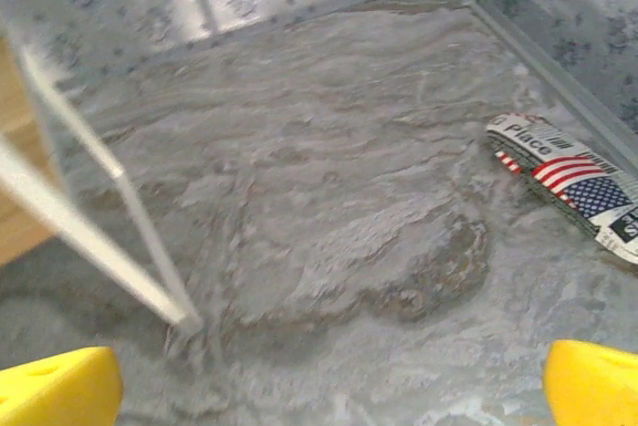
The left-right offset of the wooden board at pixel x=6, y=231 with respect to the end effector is 0.145 m to the left.
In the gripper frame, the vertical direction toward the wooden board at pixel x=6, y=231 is down.
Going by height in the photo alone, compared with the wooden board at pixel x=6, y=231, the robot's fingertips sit lower.
